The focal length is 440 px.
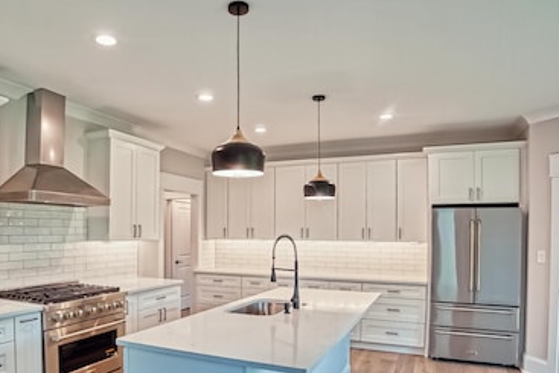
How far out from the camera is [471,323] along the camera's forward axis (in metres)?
4.86

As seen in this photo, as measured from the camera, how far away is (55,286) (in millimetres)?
3574

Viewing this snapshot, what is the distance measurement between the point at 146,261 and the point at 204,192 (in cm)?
169

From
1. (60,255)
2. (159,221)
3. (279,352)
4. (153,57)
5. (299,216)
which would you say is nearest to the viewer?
(279,352)

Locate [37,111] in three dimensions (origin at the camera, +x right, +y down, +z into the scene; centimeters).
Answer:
(-201, -61, 350)

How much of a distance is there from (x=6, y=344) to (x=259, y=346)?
191cm

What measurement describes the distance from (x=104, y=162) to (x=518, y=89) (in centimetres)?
368

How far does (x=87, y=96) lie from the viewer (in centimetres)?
380

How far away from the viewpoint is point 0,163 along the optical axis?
3360mm

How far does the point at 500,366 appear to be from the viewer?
4.76 m

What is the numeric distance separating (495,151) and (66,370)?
480 cm

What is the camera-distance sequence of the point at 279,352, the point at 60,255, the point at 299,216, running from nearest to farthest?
1. the point at 279,352
2. the point at 60,255
3. the point at 299,216

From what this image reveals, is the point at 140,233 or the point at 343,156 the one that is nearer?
the point at 140,233

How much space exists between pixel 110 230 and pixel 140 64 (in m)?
1.69

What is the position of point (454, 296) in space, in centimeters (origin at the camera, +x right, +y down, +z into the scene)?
(189, 123, 494)

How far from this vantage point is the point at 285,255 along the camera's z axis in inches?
246

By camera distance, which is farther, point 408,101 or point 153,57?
point 408,101

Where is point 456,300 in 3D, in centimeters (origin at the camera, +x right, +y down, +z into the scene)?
(190, 127, 493)

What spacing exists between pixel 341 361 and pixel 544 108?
3.02 meters

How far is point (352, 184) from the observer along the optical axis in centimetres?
573

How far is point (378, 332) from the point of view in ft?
17.0

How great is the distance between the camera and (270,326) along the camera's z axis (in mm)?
2453
